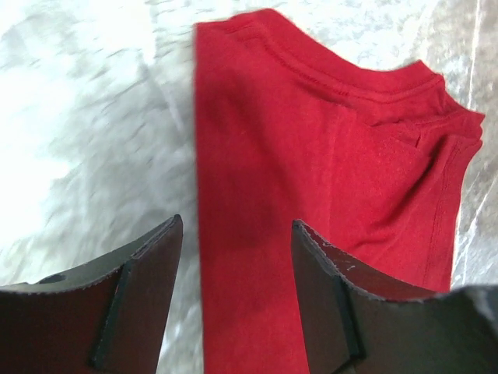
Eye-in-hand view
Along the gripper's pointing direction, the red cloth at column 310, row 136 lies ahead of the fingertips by 8 cm.
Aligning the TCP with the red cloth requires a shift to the right.
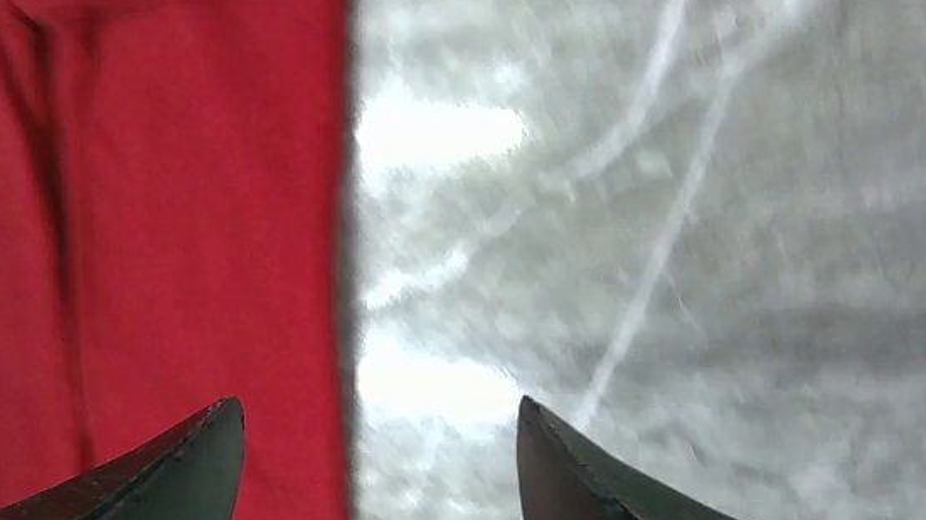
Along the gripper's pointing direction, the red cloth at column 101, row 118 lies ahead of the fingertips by 14 cm.
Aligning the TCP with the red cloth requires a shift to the left.
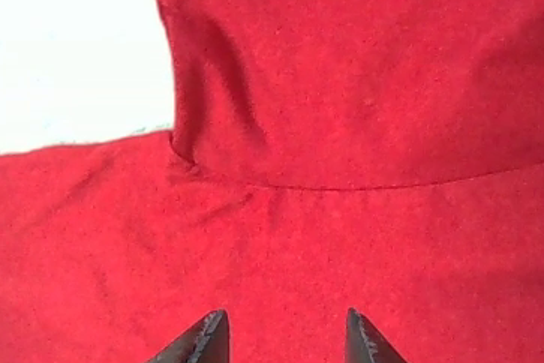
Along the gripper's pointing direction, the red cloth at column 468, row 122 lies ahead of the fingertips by 10 cm.
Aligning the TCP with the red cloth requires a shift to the right.
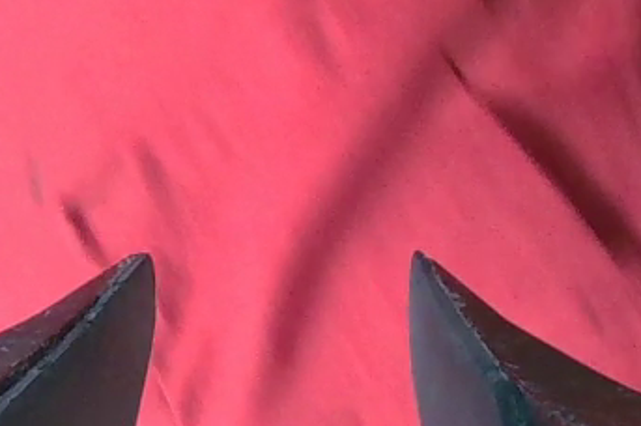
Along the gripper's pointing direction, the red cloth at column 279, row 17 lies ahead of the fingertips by 12 cm.
